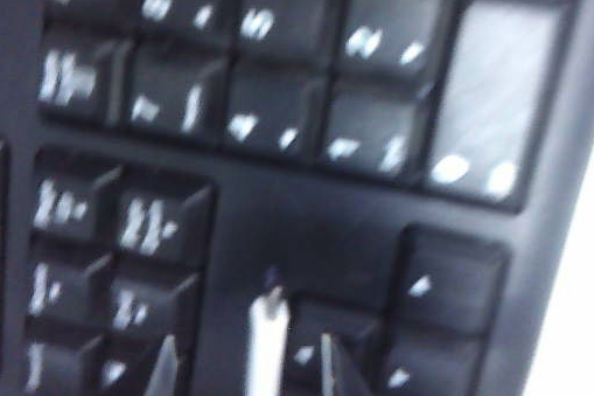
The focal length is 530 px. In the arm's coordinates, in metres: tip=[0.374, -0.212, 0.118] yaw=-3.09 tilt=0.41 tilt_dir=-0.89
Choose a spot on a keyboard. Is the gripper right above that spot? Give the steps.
Keyboard: at (260, 104)
Going straight down, the gripper lands at: (262, 316)
Error right in the picture ≈ 0.000 m
Error up in the picture ≈ 0.042 m
Picture right, in the arm's axes = (cos(yaw), sin(yaw)) = (cos(-3.09), sin(-3.09)) = (-0.999, -0.052)
Picture up, in the arm's axes = (-sin(yaw), cos(yaw)) = (0.052, -0.999)
Move = error right × picture right + error up × picture up = 0.000 × (-0.999, -0.052) + 0.042 × (0.052, -0.999) = (0.002, -0.042) m
New position = tip + move = (0.374, -0.212) + (0.002, -0.042) = (0.376, -0.254) m
Distance to move = √(0.002² + (-0.042)²) = 0.042 m
Lined up (within 0.02 m)? 0.042 ≥ 0.02, so no
